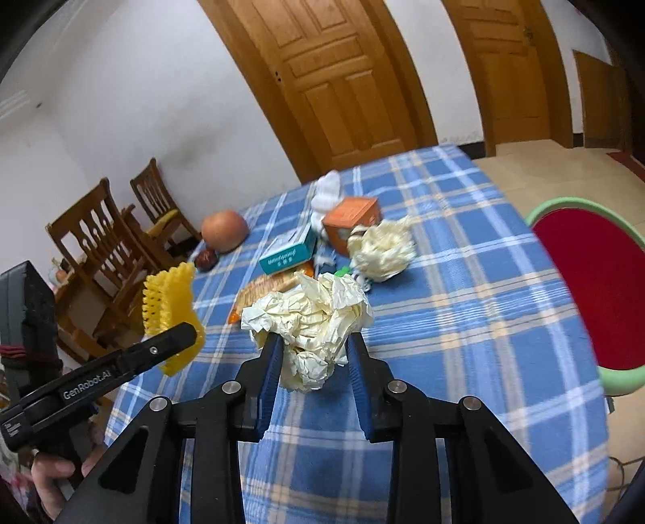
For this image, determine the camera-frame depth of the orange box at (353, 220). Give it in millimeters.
224 mm

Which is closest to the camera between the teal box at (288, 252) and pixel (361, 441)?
pixel (361, 441)

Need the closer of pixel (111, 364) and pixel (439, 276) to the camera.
pixel (111, 364)

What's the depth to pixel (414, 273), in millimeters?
208 mm

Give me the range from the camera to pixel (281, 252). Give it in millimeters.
234 mm

